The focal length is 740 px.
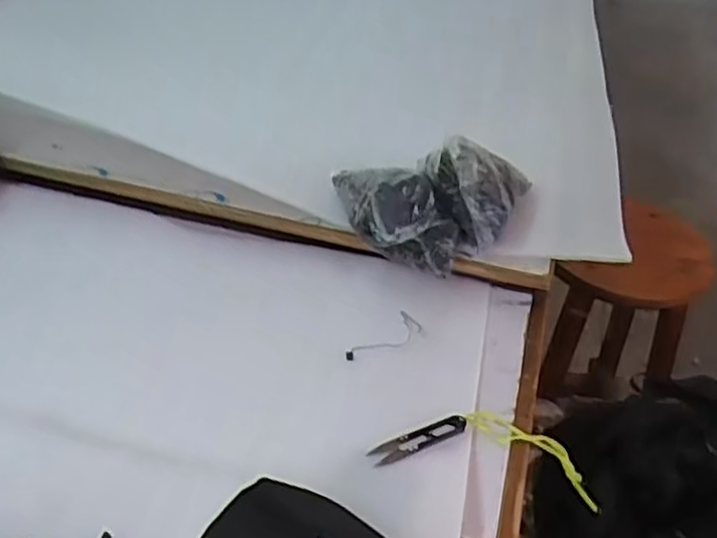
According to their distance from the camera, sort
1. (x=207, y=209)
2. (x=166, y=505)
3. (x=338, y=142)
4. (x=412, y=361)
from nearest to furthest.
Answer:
(x=166, y=505) → (x=412, y=361) → (x=207, y=209) → (x=338, y=142)

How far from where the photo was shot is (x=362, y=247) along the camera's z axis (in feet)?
2.758

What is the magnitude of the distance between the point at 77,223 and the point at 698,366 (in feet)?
5.519

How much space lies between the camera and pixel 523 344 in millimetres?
797

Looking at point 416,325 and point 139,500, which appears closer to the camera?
point 139,500

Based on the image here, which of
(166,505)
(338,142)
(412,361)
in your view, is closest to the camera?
(166,505)

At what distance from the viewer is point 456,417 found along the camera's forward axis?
0.693 metres

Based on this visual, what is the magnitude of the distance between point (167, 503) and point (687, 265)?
0.921 m

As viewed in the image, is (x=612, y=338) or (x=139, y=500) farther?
(x=612, y=338)

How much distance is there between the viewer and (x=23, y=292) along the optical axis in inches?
30.69

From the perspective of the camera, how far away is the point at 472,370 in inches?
31.06

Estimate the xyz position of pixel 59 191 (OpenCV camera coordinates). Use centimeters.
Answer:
(-36.9, -9.5, 91.6)

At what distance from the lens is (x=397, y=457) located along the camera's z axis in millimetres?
656

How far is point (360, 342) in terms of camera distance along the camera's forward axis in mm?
765

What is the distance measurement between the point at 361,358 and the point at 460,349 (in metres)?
0.113

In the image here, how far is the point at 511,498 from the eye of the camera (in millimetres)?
665

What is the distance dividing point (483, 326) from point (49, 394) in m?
0.447

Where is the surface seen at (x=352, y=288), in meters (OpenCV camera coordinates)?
(-0.006, 0.021, 0.808)

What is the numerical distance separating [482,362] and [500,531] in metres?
0.202

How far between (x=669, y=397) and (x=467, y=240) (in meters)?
0.369

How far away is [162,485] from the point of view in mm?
628

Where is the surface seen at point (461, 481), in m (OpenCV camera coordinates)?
(0.091, 0.186, 0.652)

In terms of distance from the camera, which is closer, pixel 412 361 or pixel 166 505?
pixel 166 505
